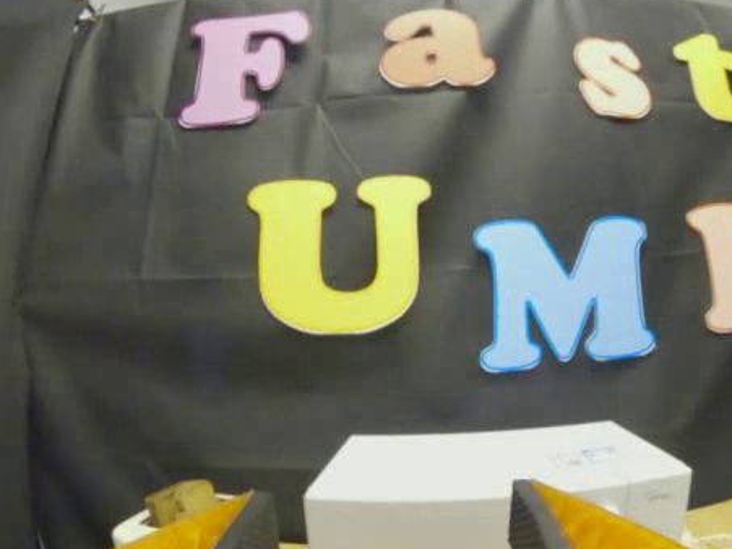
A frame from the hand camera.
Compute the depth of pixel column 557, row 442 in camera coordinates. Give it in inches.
around 25.5 in
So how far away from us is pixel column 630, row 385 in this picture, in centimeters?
around 89.7 cm
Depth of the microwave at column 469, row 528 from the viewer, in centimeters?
around 48.5 cm
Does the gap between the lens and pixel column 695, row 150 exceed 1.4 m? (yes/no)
no
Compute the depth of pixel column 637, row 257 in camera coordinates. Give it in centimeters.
around 94.9 cm
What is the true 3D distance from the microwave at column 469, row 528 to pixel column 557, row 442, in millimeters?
around 228 mm
